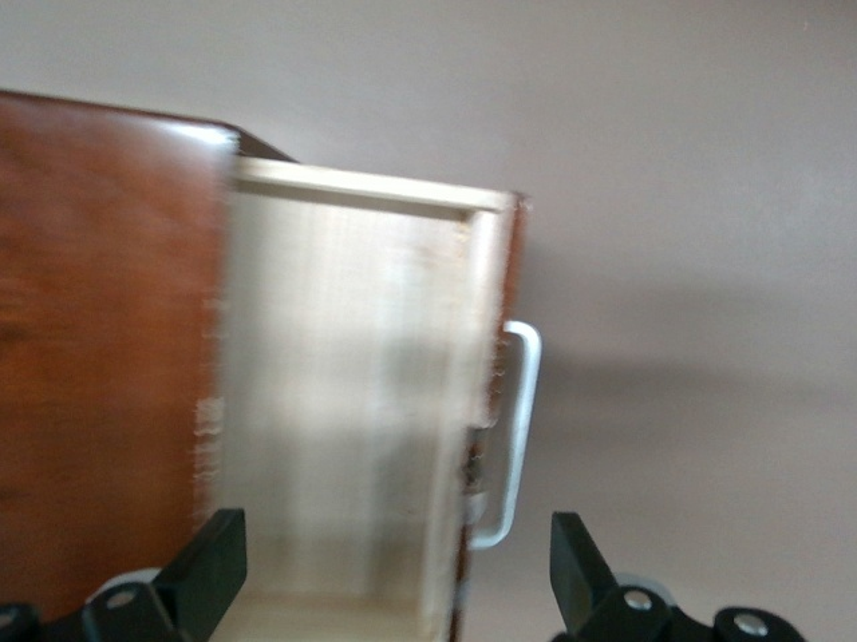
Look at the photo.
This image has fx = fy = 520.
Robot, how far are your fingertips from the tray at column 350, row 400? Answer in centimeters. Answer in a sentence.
Right now, the tray at column 350, row 400 is 21.7 centimeters from the gripper tips.
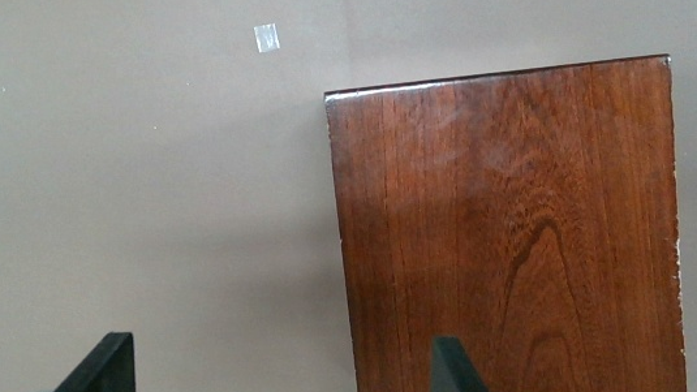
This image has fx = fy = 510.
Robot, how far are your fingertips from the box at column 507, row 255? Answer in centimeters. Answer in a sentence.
Right now, the box at column 507, row 255 is 26.8 centimeters from the gripper tips.
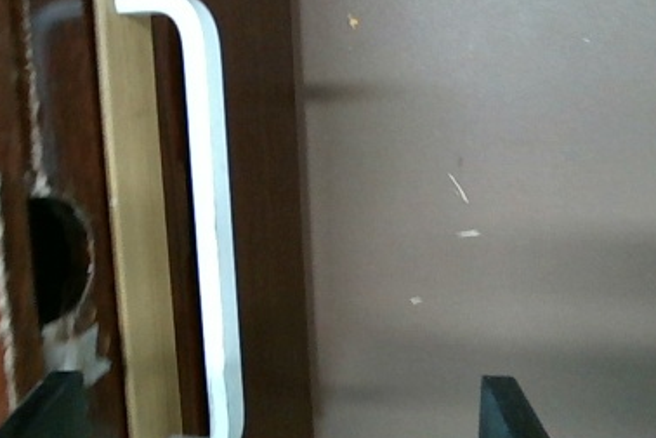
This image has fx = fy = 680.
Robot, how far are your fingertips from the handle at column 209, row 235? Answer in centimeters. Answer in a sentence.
Right now, the handle at column 209, row 235 is 6.5 centimeters from the gripper tips.
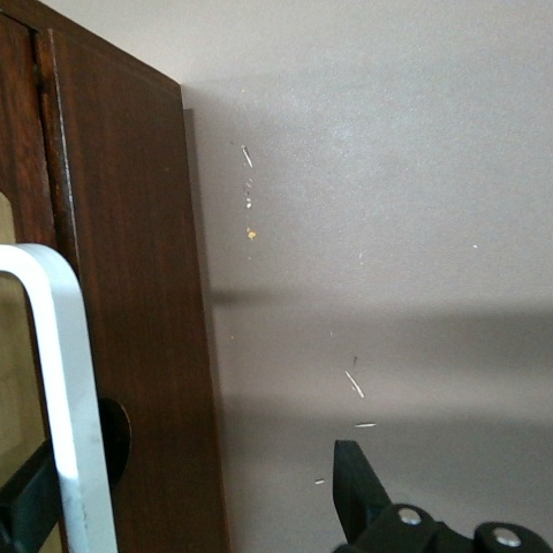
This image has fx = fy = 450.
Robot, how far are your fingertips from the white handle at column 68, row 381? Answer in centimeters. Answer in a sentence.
Right now, the white handle at column 68, row 381 is 6.4 centimeters from the gripper tips.
